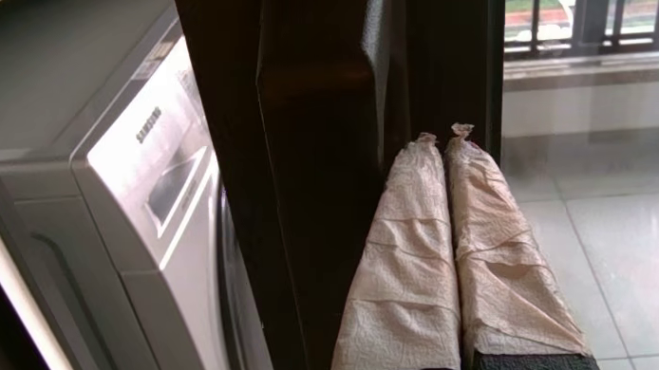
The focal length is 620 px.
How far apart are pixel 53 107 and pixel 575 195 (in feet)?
5.135

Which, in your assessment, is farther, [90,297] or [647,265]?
[647,265]

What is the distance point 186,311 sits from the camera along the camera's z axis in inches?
25.15

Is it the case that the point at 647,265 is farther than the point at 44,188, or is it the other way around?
the point at 647,265

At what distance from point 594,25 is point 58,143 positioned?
1.763 m

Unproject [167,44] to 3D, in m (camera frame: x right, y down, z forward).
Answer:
(-0.185, -0.163, 0.740)

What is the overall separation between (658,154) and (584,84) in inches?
13.49

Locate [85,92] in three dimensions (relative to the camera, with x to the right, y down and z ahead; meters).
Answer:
(-0.244, -0.094, 0.652)

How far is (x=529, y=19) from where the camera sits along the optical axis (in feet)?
6.222

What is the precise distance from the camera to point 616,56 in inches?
75.17

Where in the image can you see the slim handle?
(337, 52)

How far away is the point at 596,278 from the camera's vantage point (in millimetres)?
1547

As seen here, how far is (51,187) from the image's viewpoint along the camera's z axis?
22.16 inches

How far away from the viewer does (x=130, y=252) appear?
59.7cm

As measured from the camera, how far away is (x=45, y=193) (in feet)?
1.857

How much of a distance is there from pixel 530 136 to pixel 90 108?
156.3 cm

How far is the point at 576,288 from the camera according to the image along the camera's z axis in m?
1.520
